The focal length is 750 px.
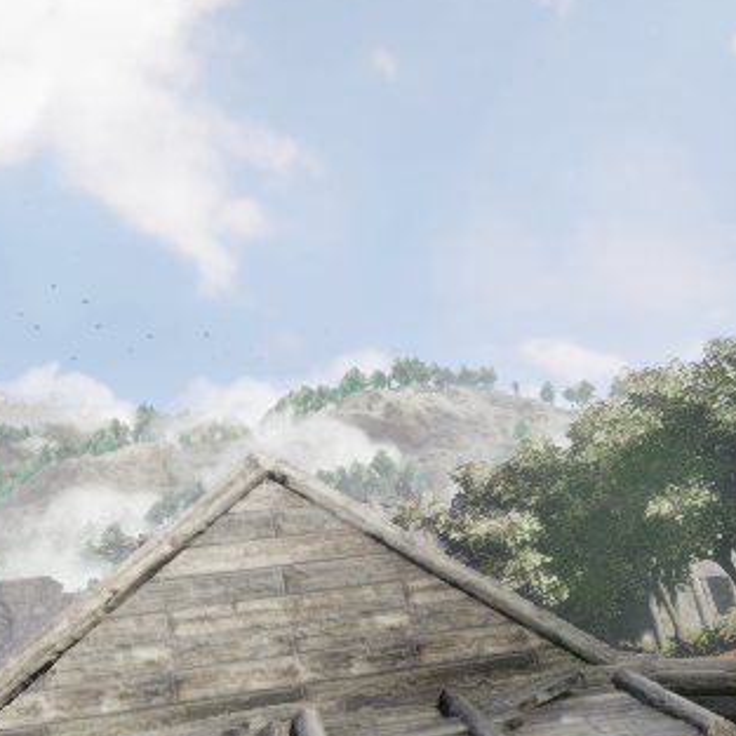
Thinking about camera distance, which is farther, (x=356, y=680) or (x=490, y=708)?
(x=356, y=680)

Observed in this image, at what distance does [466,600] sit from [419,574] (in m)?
0.70

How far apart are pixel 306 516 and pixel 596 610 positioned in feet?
54.4

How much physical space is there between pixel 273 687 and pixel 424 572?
2.33 m

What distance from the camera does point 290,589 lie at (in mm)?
10109

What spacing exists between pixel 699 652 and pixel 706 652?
0.23 meters

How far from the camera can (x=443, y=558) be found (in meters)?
10.4

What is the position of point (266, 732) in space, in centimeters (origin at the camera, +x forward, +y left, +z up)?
(901, 112, -406)

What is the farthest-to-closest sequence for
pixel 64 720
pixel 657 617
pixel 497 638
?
pixel 657 617, pixel 497 638, pixel 64 720

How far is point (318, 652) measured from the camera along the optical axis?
9932 millimetres

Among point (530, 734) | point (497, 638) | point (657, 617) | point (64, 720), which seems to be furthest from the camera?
point (657, 617)

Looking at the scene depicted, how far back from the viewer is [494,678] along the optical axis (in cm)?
1009

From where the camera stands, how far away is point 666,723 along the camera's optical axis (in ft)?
27.9

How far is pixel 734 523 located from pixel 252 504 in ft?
47.9

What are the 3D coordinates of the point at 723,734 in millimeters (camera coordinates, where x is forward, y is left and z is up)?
(8163, -3673, -3749)

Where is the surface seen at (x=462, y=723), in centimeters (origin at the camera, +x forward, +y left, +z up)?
(883, -106, -390)

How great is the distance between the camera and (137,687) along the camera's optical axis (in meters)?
9.58

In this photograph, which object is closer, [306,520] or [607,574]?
[306,520]

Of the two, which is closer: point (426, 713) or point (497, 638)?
point (426, 713)

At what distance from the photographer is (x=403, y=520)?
78.6ft

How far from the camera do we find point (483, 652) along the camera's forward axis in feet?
33.3

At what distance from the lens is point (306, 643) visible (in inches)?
392

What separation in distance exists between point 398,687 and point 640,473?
13671mm
